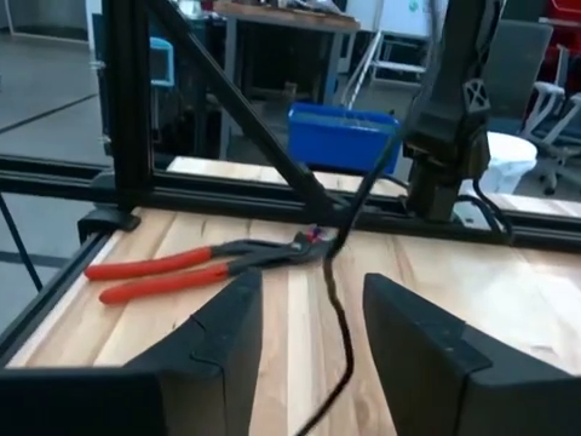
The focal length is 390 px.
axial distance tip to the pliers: 25.3 centimeters
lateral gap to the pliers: 2.8 centimeters left
